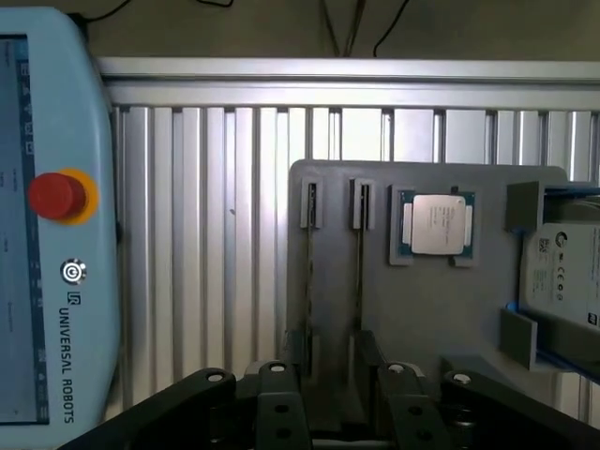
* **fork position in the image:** no fork in view
